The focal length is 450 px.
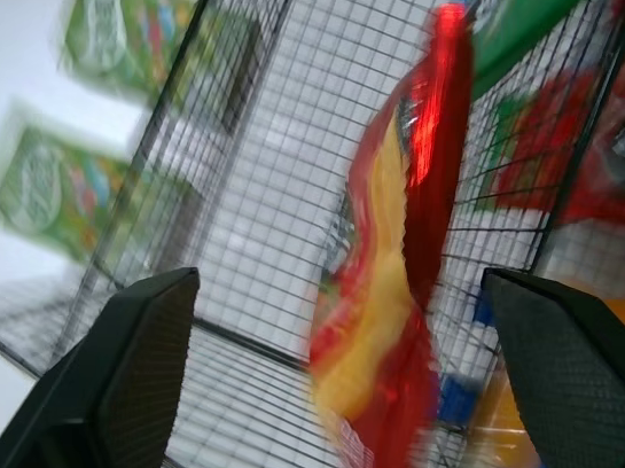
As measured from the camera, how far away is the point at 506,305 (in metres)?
0.099

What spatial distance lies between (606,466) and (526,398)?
23mm

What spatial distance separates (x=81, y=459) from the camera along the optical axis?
6.5 cm

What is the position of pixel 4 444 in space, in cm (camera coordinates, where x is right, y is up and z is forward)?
(-4.6, -3.1, 6.4)

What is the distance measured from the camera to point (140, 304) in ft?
0.250

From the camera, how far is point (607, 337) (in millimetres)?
71

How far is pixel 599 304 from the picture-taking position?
0.258 feet

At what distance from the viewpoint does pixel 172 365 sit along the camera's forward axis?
85 millimetres

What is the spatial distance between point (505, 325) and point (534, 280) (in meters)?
0.012

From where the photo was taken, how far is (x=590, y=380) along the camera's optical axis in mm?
70

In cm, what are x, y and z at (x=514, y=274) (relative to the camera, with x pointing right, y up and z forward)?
(4.4, -0.9, 9.8)

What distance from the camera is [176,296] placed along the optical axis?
0.088 meters

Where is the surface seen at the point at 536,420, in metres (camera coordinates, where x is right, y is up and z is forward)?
(0.043, -0.036, 0.086)

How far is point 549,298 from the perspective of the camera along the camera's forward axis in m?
0.081

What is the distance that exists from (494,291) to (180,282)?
0.070 metres
